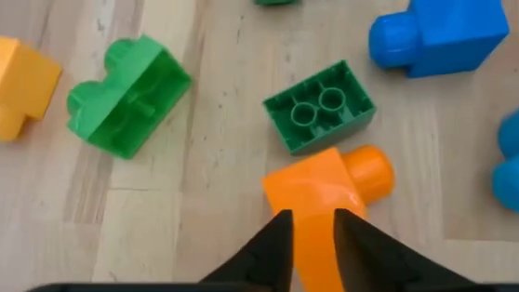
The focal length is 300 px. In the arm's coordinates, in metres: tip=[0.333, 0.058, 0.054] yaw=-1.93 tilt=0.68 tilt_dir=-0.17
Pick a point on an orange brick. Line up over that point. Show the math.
Orange brick: pixel (321, 190)
Spot straight below the gripper: (315, 226)
Offset right in the picture ~ 0.003 m
Offset up in the picture ~ 0.015 m
Picture right, in the arm's axes = (cos(yaw), sin(yaw)) = (cos(-1.93), sin(-1.93)) = (-0.352, -0.936)
Picture up, in the arm's axes = (-sin(yaw), cos(yaw)) = (0.936, -0.352)
Move = offset right * picture right + offset up * picture up = 0.003 * (-0.352, -0.936) + 0.015 * (0.936, -0.352) = (0.013, -0.008) m
New position = tip + move = (0.333, 0.058) + (0.013, -0.008) = (0.346, 0.050) m
Distance to move = sqrt(0.013**2 + (-0.008)**2) = 0.015 m
Lined up to begin with (within 0.02 m)? 0.015 < 0.02, so yes
